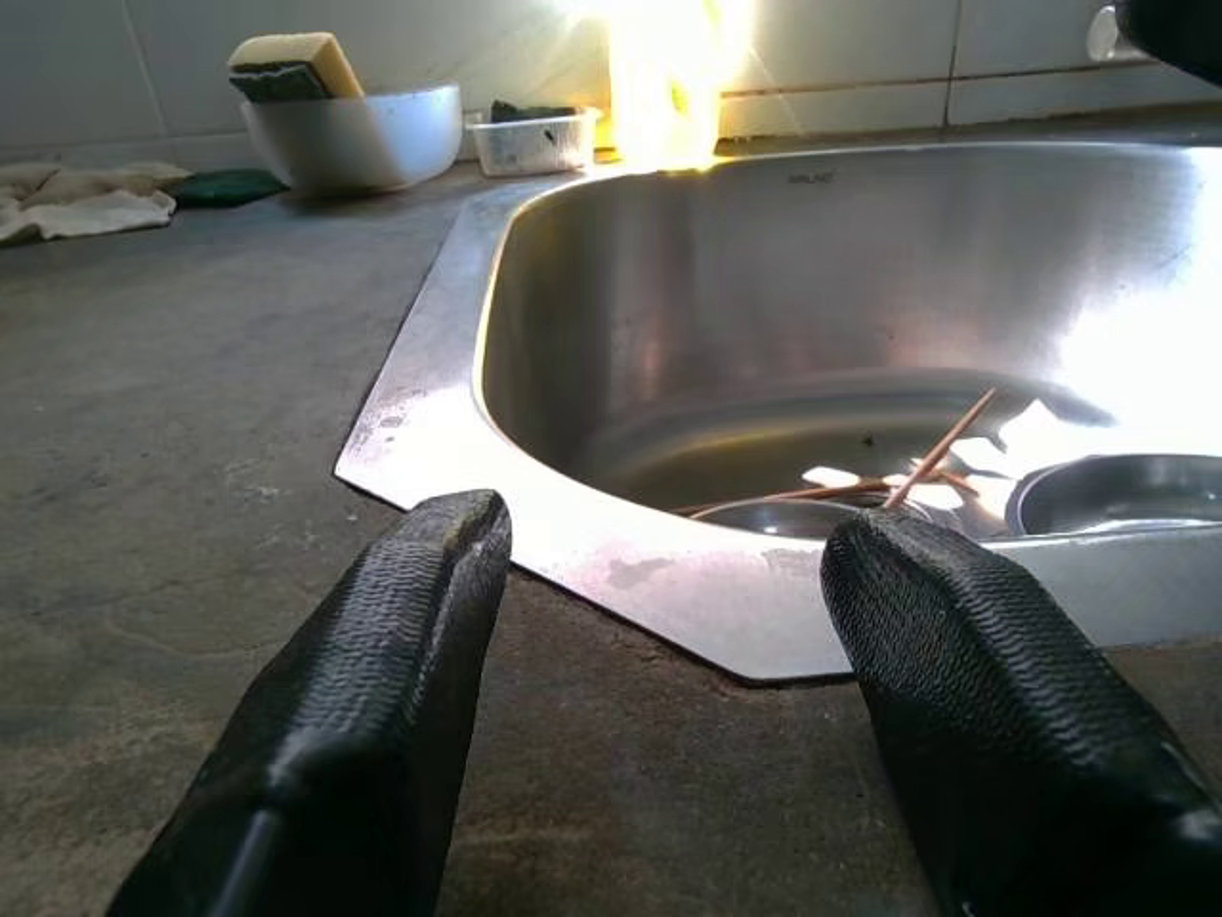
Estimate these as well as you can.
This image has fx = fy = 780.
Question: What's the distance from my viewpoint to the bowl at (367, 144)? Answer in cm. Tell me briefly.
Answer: The distance between the lens and the bowl at (367, 144) is 45.8 cm.

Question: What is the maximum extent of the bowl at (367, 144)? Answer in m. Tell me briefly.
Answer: At full length, the bowl at (367, 144) measures close to 0.125 m.

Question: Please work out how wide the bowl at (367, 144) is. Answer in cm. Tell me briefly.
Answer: Edge to edge, the bowl at (367, 144) spans 5.3 cm.

